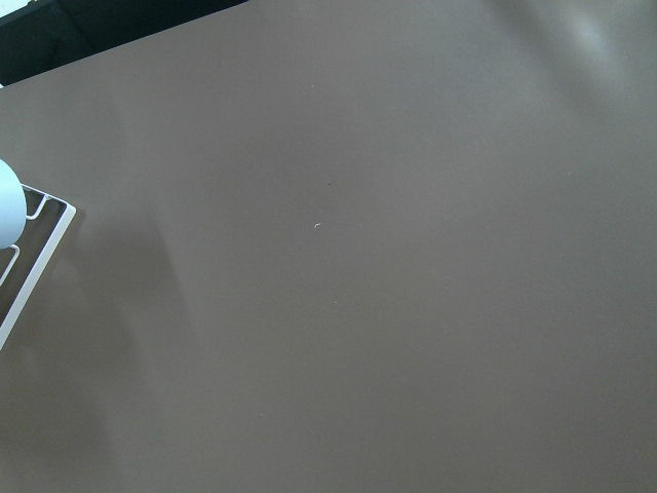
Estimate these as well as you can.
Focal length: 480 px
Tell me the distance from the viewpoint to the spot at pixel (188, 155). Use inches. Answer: The spot at pixel (188, 155) sits about 18.9 inches away.
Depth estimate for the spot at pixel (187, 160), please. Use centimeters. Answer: The spot at pixel (187, 160) sits about 48.0 centimeters away.
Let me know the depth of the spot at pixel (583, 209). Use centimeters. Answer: The depth is 45.9 centimeters.
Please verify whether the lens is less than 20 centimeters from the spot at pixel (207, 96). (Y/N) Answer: N.
